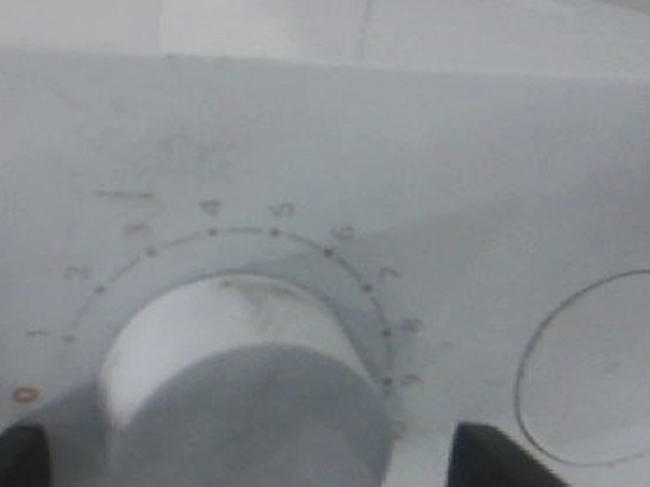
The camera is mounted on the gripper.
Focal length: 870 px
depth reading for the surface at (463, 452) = 11.2 centimetres.
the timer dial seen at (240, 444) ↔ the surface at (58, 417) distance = 2.8 centimetres.
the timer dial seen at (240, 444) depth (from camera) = 10.8 centimetres.
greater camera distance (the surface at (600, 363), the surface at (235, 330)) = The surface at (600, 363).
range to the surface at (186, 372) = 10.2 centimetres.
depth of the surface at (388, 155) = 11.7 centimetres.
